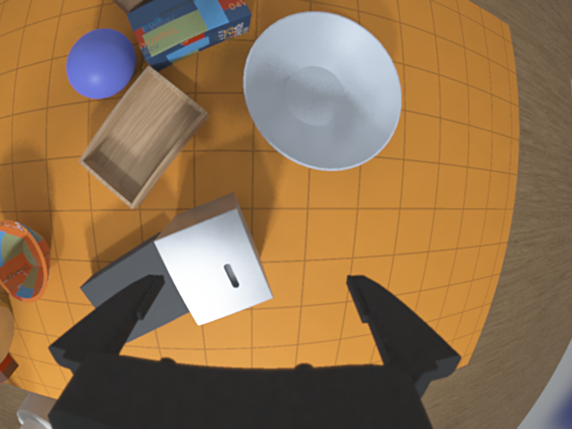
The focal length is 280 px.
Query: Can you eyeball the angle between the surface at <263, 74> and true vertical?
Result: Approximately 46°.
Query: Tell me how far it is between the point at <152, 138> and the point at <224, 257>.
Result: Approximately 12.0 cm.
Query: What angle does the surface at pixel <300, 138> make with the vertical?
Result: Approximately 48°.
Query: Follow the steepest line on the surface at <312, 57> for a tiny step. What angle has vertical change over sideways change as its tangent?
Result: Approximately 40°.
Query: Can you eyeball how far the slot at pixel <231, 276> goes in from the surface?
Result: Approximately 0.8 cm.
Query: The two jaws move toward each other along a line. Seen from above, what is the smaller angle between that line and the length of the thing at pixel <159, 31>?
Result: Approximately 24°.
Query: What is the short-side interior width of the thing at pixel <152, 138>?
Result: Approximately 5.6 cm.
